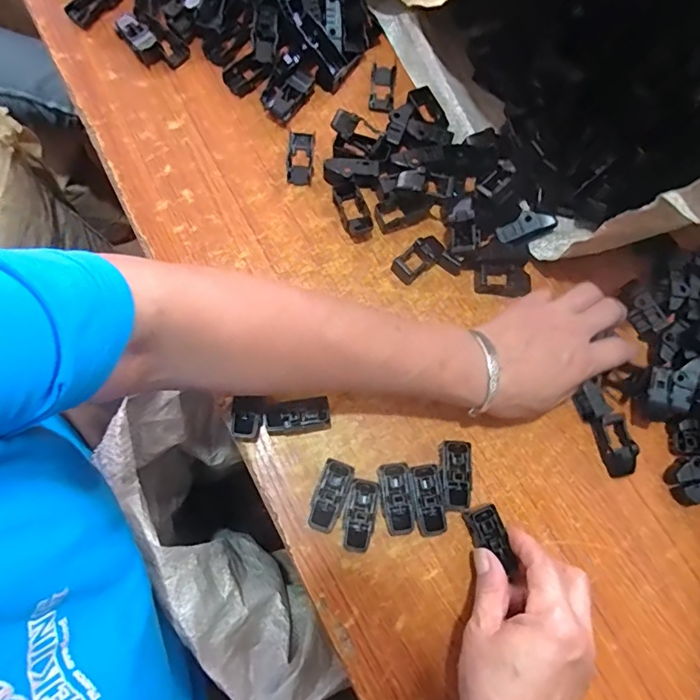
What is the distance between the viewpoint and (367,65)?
1.588ft

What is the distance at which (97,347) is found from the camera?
237mm

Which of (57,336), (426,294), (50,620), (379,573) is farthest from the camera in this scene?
(426,294)

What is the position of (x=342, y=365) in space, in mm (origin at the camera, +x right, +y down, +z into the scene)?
(-5, 10, 318)

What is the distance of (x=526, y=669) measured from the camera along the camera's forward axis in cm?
27.5

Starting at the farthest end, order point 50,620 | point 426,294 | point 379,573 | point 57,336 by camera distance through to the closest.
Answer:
point 426,294 → point 379,573 → point 50,620 → point 57,336

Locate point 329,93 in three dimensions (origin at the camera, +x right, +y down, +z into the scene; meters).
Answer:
(-0.019, -0.245, 0.475)

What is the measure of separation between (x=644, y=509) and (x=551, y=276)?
0.677 ft

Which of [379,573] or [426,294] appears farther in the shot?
[426,294]

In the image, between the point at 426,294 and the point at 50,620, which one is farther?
the point at 426,294

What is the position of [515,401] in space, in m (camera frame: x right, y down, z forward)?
(0.119, 0.037, 0.354)

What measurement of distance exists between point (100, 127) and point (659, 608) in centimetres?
61.3

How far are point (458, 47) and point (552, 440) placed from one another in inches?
15.38

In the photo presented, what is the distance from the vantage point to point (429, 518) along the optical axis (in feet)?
1.186

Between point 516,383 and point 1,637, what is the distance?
325 millimetres

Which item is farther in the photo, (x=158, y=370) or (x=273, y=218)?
(x=273, y=218)

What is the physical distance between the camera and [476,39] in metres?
0.496

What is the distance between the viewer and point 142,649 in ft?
0.979

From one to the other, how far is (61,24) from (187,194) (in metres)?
0.218

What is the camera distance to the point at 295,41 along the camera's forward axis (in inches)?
18.12

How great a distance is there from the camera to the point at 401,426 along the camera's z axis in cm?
39.6

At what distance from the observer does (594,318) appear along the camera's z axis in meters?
0.376
